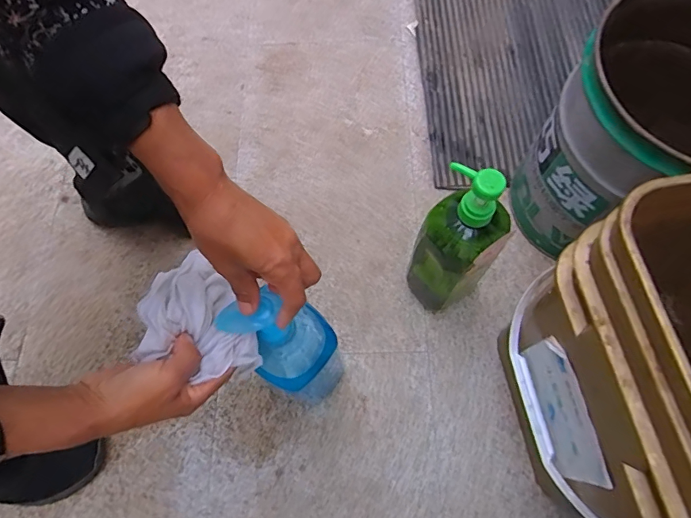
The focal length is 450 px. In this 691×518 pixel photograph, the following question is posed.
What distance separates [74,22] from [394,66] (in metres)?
0.677

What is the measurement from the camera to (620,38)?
53.9 cm

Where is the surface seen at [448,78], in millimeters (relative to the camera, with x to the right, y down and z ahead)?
(187, -327, 814)

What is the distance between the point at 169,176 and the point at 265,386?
0.420 metres

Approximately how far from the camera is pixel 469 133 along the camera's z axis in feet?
2.503

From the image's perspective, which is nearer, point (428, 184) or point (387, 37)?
point (428, 184)

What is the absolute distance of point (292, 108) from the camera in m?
0.800

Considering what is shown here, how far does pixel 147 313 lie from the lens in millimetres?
358

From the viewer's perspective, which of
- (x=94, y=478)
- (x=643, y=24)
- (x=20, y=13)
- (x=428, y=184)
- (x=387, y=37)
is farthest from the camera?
(x=387, y=37)

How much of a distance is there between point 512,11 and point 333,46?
0.364 m

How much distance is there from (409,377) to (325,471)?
0.542 feet

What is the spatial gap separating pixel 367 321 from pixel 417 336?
7.4 centimetres

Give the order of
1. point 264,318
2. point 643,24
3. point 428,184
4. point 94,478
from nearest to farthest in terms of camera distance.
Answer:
point 264,318, point 643,24, point 94,478, point 428,184

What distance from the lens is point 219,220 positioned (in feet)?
0.971

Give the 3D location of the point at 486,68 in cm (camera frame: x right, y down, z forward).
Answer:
(25.7, -34.9, 82.0)

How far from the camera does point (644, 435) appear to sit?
12.47 inches

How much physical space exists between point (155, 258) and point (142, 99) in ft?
1.591

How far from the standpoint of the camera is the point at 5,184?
0.760m

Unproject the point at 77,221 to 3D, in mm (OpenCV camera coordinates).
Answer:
(-437, -61, 733)

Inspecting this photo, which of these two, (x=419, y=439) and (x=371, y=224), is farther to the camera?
(x=371, y=224)

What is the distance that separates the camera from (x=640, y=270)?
293mm

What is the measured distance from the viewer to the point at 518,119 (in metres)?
0.759

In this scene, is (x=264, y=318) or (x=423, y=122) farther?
(x=423, y=122)
